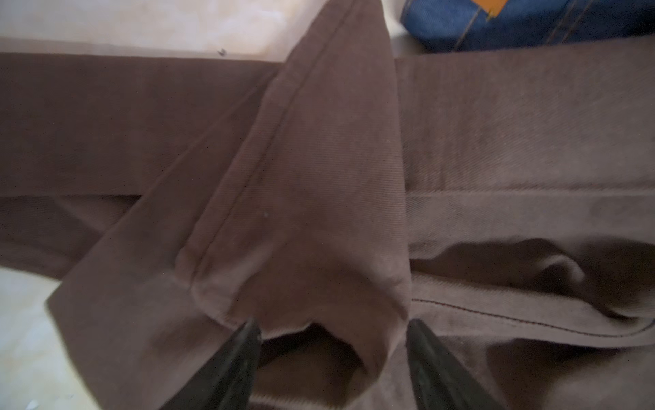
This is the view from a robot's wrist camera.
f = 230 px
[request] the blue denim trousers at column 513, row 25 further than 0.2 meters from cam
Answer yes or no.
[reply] no
